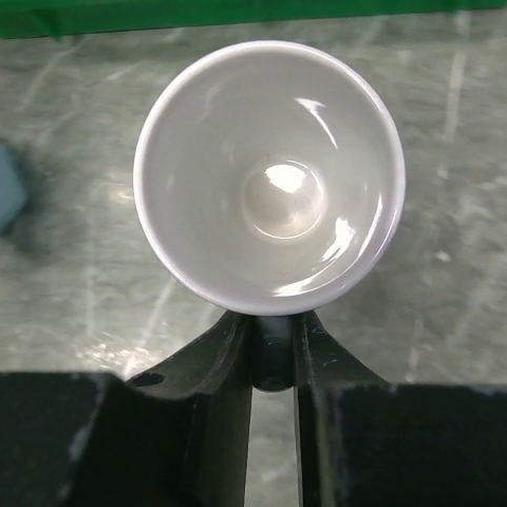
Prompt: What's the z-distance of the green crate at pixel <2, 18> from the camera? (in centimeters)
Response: 23.7

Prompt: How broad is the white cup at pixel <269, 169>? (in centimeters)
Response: 6.7

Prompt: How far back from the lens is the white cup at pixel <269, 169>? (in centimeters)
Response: 13.3

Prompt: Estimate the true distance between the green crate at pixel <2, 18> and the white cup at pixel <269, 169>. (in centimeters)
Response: 22.0

